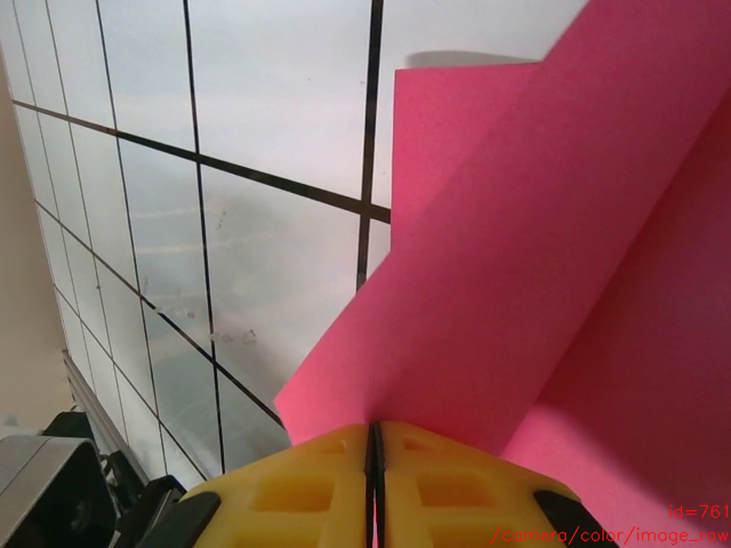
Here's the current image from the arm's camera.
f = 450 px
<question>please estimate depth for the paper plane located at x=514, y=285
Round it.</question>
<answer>about 7 centimeters</answer>
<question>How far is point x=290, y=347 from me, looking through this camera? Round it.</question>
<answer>about 17 centimeters</answer>
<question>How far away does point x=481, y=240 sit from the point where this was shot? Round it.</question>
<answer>about 7 centimeters</answer>
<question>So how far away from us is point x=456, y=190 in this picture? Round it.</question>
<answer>about 7 centimeters</answer>
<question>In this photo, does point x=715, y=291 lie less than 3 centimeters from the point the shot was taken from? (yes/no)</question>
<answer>no</answer>
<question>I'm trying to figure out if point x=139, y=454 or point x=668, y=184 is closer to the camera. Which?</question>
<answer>point x=668, y=184</answer>
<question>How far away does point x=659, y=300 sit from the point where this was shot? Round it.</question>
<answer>about 7 centimeters</answer>
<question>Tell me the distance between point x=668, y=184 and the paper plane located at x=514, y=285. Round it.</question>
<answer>about 3 centimeters</answer>
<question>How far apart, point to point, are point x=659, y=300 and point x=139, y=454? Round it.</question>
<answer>about 45 centimeters</answer>
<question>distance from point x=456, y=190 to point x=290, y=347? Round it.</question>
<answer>about 11 centimeters</answer>
